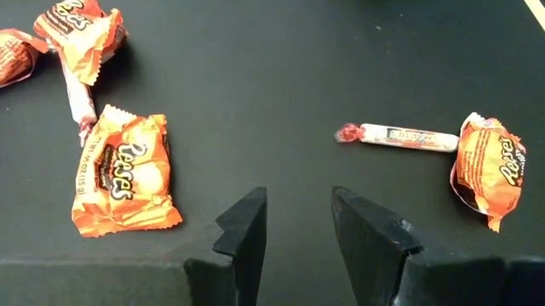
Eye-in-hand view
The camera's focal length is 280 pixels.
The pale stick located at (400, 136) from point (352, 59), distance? 3.1 inches
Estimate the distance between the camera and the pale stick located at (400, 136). 7.0 inches
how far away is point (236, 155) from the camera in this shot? 6.9 inches
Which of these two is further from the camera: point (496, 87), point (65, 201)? point (496, 87)
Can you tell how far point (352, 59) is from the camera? 8.6 inches
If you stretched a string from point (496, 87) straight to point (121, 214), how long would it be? 11.1 inches
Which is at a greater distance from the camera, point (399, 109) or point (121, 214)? point (399, 109)
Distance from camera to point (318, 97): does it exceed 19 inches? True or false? false
